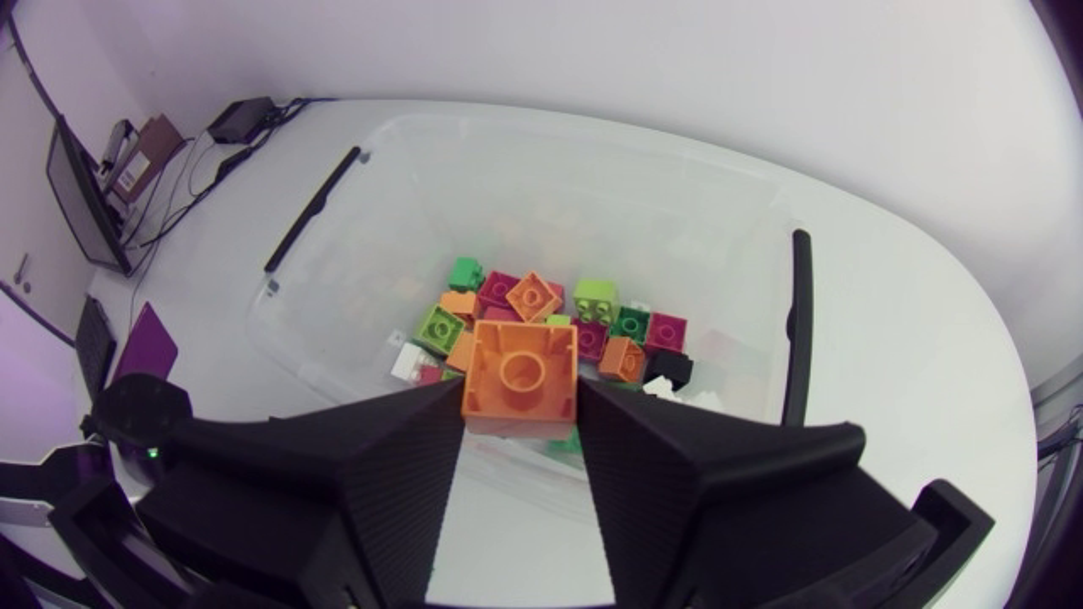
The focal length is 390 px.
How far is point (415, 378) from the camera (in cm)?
30.4
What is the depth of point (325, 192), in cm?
21.7
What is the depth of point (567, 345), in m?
0.142
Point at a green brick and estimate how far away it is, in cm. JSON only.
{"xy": [442, 327], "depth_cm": 31.6}
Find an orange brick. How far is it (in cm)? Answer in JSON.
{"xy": [520, 374], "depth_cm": 13.6}
